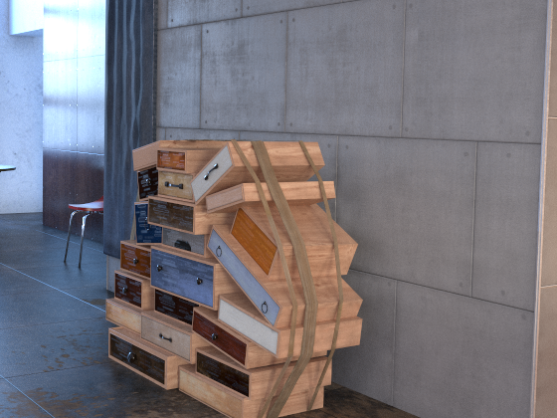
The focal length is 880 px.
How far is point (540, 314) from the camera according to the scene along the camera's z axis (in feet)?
11.9

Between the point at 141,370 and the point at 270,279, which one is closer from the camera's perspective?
the point at 270,279

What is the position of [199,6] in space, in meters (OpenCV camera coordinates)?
(-0.52, -1.34, 5.85)

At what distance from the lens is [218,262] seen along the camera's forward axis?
435 cm

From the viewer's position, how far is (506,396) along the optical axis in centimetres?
375

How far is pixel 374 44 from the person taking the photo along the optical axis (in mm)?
4385

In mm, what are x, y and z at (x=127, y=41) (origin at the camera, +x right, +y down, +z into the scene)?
(-1134, -1265, 6694)

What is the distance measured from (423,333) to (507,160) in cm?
98

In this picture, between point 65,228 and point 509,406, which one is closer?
point 509,406

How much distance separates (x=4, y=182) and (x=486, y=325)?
10.1 m

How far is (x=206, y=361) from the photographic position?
439 centimetres

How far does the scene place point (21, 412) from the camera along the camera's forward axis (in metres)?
4.25

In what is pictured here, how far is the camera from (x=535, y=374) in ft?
11.8

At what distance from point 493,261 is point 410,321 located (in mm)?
635

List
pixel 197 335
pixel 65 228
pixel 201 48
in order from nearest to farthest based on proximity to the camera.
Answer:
pixel 197 335 < pixel 201 48 < pixel 65 228

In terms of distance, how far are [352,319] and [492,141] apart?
1046 mm

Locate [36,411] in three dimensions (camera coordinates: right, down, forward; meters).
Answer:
(-1.14, 0.95, 4.27)

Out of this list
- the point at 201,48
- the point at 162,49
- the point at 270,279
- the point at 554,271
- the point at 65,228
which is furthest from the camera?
the point at 65,228

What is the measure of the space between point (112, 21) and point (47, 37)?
4.56m

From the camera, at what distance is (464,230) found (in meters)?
3.92

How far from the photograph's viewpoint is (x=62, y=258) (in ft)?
28.9

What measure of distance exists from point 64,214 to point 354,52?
277 inches

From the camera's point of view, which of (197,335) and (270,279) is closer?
(270,279)
